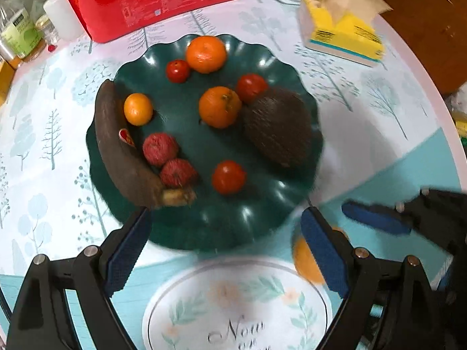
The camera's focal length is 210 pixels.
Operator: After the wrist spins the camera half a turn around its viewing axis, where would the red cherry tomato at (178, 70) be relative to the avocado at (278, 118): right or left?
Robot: right
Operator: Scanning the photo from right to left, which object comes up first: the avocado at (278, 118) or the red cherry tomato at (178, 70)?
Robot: the avocado
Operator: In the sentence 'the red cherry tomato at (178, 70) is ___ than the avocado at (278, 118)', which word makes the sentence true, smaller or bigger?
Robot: smaller
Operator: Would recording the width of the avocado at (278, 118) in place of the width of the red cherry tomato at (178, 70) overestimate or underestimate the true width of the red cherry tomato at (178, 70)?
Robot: overestimate
